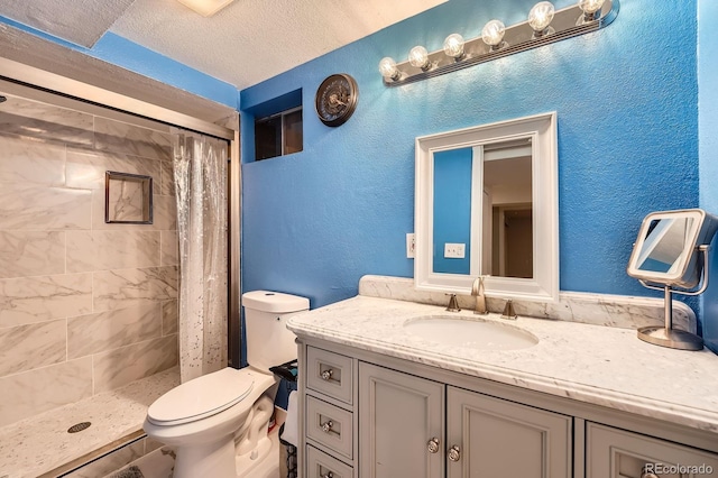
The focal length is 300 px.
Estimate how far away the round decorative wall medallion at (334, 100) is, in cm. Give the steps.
Endpoints: (337, 73), (337, 127)
Real span ≈ 28.6 cm
Span in the image = 127 - 73 = 54 px
Distance from the camera = focal length × real span / span in the image = 300 × 28.6 / 54 = 158.9 cm
